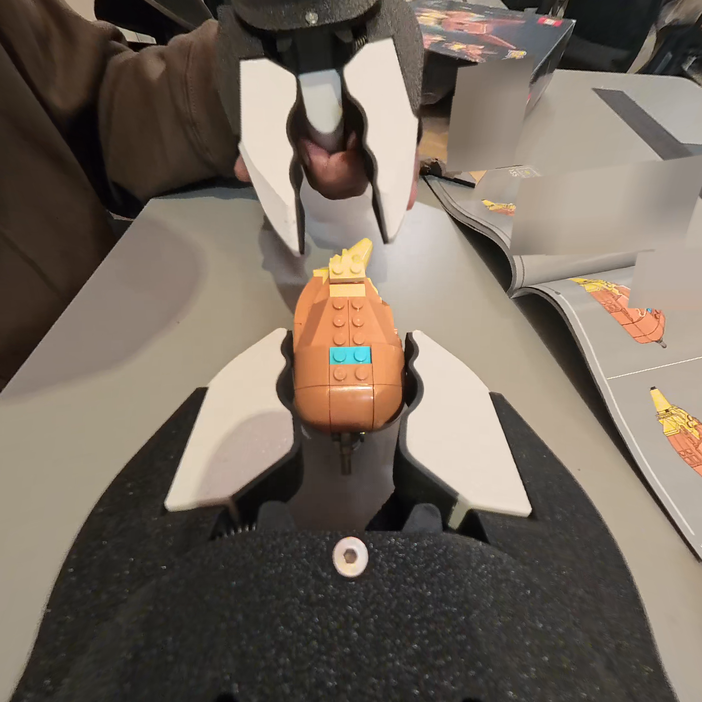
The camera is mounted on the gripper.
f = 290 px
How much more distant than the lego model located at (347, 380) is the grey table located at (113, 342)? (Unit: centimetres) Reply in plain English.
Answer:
The camera's distance to the grey table located at (113, 342) is greater than its distance to the lego model located at (347, 380) by 8.9 cm.
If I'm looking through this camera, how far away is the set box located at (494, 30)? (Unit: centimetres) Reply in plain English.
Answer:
The set box located at (494, 30) is at a depth of 36.8 cm.
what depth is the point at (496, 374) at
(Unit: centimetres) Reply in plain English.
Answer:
The point at (496, 374) lies at roughly 19.5 cm from the camera.
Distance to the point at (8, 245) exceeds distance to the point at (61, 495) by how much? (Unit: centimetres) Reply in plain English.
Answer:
How much farther the point at (8, 245) is than the point at (61, 495) from the camera: 4.0 cm.
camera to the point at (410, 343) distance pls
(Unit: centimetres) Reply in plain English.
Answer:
Looking through the camera, the point at (410, 343) is about 12.0 cm away.
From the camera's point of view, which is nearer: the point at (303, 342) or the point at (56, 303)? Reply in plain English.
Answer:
Depth-wise, of the point at (303, 342) and the point at (56, 303), the nearer is the point at (303, 342).
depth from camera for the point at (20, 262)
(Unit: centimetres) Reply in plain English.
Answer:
The point at (20, 262) lies at roughly 19.5 cm from the camera.
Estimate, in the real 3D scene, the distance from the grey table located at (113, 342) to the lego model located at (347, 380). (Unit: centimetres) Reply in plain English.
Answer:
The lego model located at (347, 380) lies at a distance from the grey table located at (113, 342) of about 18.3 cm.
